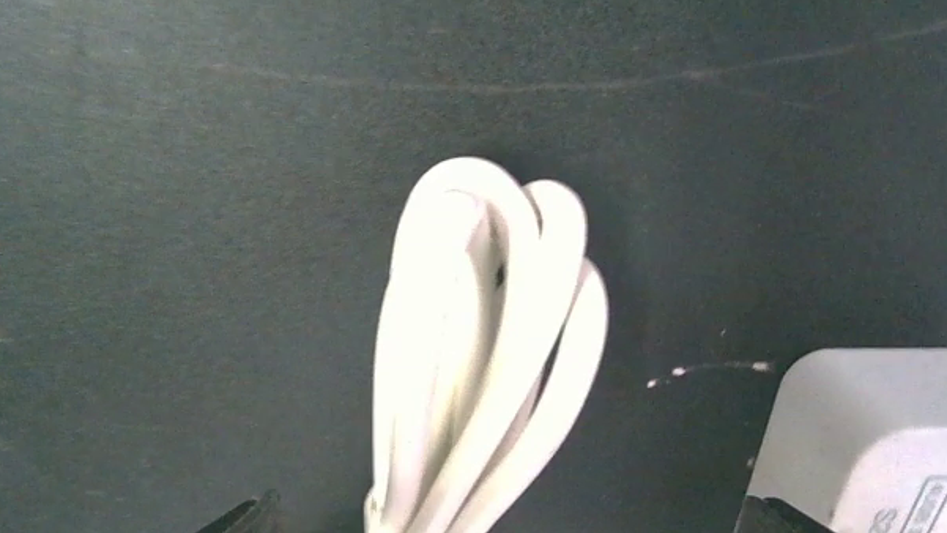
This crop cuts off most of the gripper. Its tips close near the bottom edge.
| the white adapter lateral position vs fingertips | right: 7.3 cm |
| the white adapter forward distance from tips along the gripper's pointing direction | 2.7 cm |
